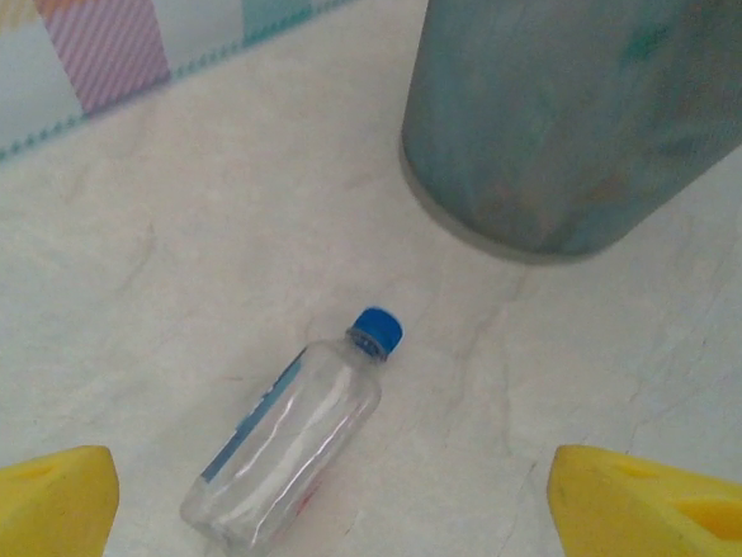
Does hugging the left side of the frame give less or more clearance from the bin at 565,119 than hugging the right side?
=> more
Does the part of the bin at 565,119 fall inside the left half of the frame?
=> no
